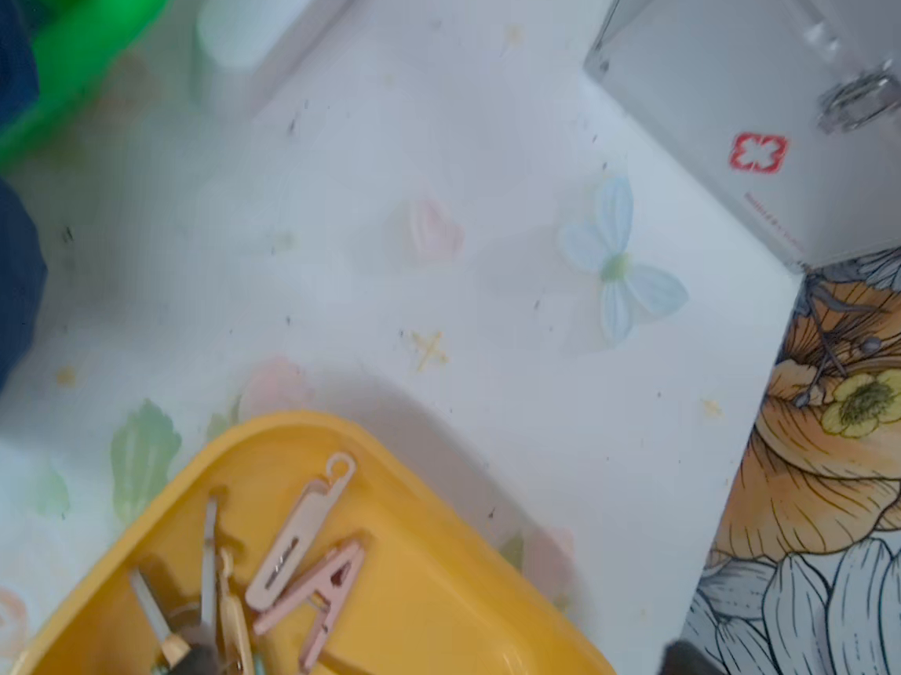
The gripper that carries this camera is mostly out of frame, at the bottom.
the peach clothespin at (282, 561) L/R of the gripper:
Left.
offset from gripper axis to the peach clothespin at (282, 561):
Left: 3 in, down: 4 in.
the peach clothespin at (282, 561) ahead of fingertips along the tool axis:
5 in.
